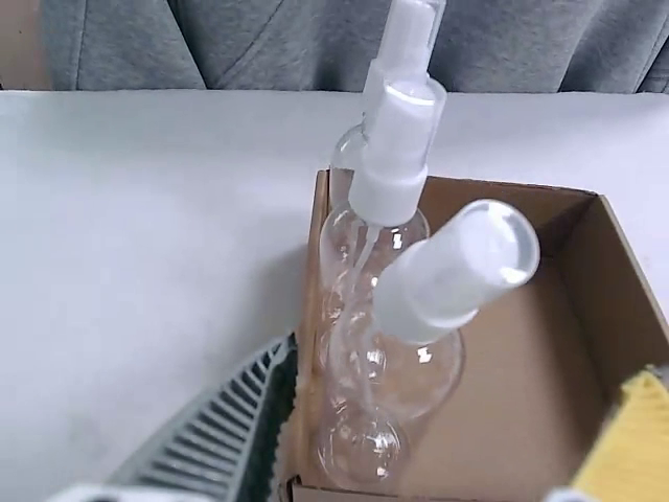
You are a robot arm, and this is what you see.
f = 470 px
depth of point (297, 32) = 39.9 centimeters
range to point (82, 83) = 40.4 centimeters
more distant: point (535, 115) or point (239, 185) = Point (535, 115)
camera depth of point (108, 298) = 25.5 centimeters
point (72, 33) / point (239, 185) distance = 21.3 centimeters
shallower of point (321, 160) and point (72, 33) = Point (321, 160)
